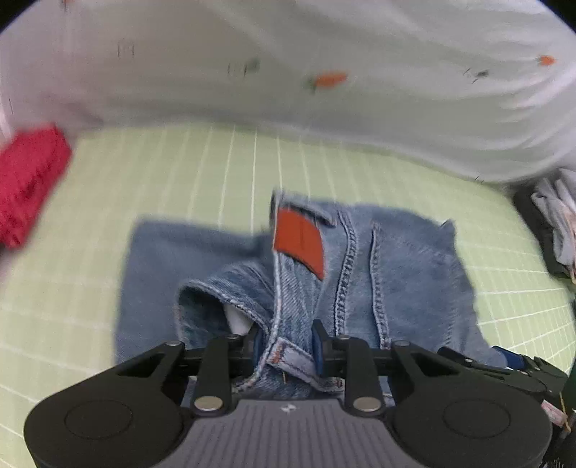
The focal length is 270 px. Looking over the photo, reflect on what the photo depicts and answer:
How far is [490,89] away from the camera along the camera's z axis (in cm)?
31.7

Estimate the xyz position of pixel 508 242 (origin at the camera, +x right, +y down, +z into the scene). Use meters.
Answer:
(0.456, -0.040, 0.430)

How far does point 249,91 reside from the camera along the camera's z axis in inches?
14.53

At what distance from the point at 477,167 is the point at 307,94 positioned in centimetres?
43.4

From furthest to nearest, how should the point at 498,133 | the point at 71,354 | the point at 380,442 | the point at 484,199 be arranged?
1. the point at 484,199
2. the point at 498,133
3. the point at 71,354
4. the point at 380,442

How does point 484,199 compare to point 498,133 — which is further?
point 484,199

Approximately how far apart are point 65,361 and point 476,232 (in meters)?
0.616

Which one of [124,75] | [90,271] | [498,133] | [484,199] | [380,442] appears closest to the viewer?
[380,442]

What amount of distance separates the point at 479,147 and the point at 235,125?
50.9cm

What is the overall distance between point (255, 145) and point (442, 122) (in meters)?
0.359

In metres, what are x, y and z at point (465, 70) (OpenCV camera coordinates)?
(0.296, -0.323, 0.298)

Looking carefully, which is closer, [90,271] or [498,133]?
[90,271]

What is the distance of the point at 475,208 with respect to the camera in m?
0.457

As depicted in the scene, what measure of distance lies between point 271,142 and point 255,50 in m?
0.157

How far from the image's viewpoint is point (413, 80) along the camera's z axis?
341mm

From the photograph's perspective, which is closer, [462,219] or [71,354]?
[71,354]

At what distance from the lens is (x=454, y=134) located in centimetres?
43.5

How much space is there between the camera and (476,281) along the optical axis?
0.342 m

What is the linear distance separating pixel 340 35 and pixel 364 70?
7.4 centimetres

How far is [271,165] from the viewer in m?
0.378

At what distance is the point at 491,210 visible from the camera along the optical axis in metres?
0.480

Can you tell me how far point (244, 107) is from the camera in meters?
0.397

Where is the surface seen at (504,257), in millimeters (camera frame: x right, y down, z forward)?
(407, -9, 398)
